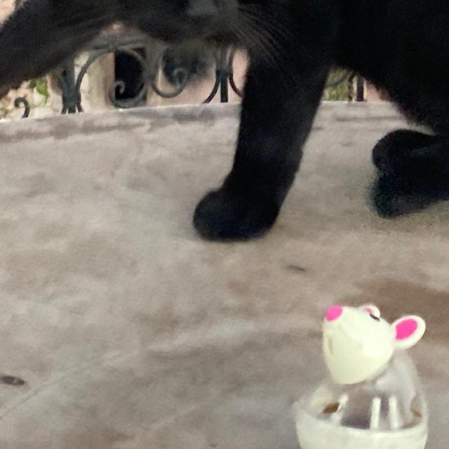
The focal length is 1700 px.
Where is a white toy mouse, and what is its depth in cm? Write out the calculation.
Pixel: (363, 341)
Opposite edges: (322, 353), (423, 325)
Size in pixels = √((423 − 322)² + (353 − 325)²) = 105 px
Physical size ≈ 3.6 cm
Depth = focal length × physical size ÷ size in pixels = 1700 × 3.6 ÷ 105 = 58.3 cm
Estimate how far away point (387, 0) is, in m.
0.811
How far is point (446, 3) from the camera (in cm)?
79.9
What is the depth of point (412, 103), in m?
0.821
